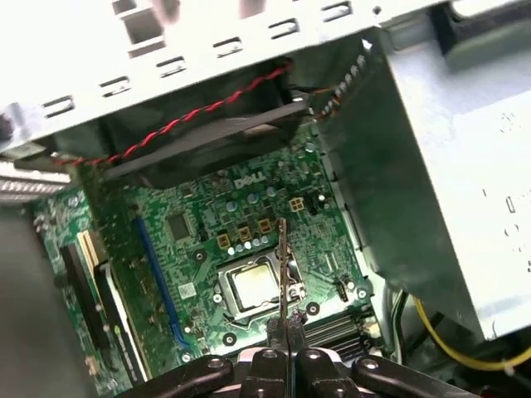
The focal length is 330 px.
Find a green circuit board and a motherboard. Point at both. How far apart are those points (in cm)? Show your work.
Green circuit board: at (212, 221), depth ≈ 27.9 cm
Motherboard: at (188, 264), depth ≈ 27.8 cm
Gap across the image ≈ 4.2 cm
Depth gap = 27.9 − 27.8 = 0.1 cm
Total distance = √(gap across the image² + depth gap²) = √(4.2² + 0.1²) = 4.2 cm
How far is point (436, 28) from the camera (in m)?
0.136
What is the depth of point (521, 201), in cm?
14.0
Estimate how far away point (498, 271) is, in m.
0.140
